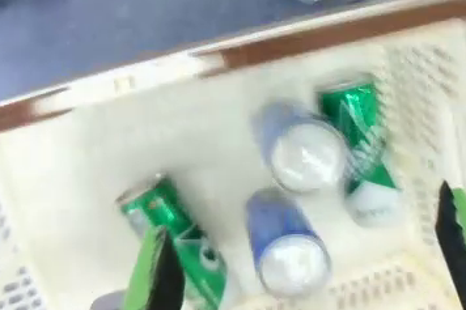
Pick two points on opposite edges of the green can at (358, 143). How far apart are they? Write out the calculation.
Physical size ≈ 13.9 cm
Endpoints: (343, 78), (377, 225)
Size in pixels = sqrt((377 - 343)^2 + (225 - 78)^2) = 151 px
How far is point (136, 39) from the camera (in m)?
1.288
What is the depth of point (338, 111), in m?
0.396
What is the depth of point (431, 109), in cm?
32.5
